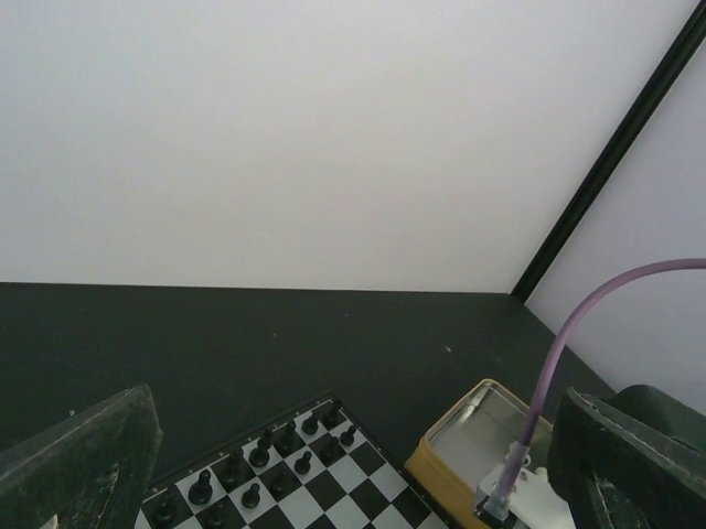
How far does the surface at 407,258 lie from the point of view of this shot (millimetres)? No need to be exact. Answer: 804 mm
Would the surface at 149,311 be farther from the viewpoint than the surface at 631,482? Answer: yes
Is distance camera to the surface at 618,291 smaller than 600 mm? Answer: no
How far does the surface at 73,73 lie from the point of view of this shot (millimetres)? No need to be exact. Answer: 439 mm
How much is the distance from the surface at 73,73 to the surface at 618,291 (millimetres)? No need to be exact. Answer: 927 mm
